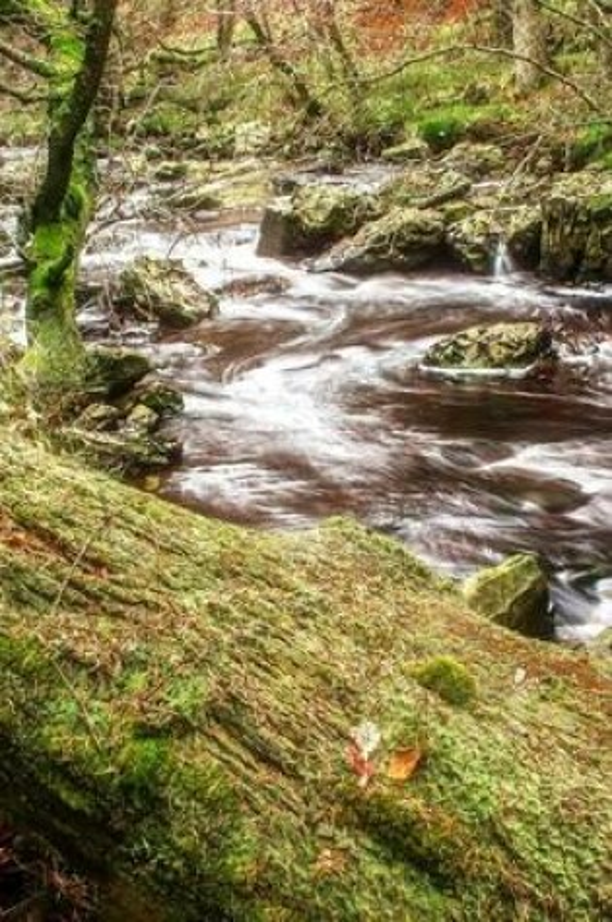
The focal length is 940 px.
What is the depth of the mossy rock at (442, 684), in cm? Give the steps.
Endpoints: (415, 664), (470, 701)
Physical size ≈ 16.5 cm
Size in pixels = √((470 - 415)² + (701 - 664)²) = 66 px
Distance from the camera = focal length × physical size / size in pixels = 940 × 16.5 / 66 = 235.0 cm
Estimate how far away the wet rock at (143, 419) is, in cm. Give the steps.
Endpoints: (125, 419), (159, 419)
Physical size ≈ 30.6 cm
Size in pixels = 159 - 125 = 34 px
Distance from the camera = focal length × physical size / size in pixels = 940 × 30.6 / 34 = 846.0 cm
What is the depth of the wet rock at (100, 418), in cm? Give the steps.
Endpoints: (77, 418), (120, 419)
Physical size ≈ 36.2 cm
Size in pixels = √((120 - 77)² + (419 - 418)²) = 43 px
Distance from the camera = focal length × physical size / size in pixels = 940 × 36.2 / 43 = 791.3 cm
